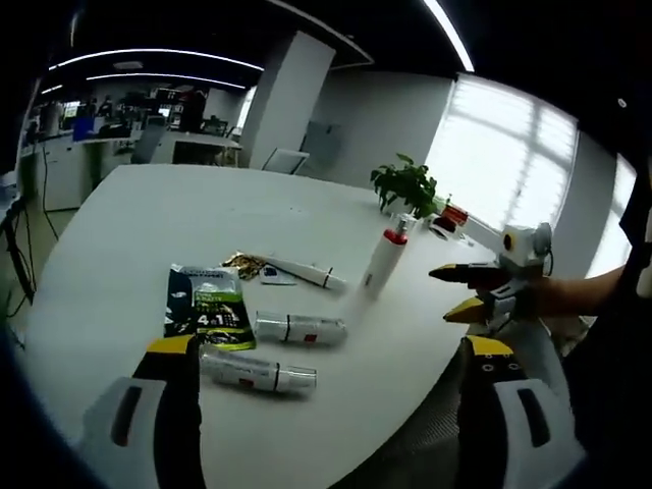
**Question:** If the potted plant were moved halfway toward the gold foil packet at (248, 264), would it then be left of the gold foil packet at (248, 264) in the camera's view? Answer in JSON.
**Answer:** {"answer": "no"}

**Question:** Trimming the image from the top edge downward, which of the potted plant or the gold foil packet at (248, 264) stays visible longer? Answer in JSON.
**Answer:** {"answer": "the gold foil packet"}

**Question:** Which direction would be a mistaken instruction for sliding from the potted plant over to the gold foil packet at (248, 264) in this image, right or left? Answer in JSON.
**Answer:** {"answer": "right"}

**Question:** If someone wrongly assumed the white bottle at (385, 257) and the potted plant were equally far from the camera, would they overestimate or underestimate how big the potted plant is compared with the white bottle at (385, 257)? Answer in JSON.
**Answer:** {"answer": "underestimate"}

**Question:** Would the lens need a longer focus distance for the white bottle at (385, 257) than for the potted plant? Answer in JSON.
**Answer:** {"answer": "no"}

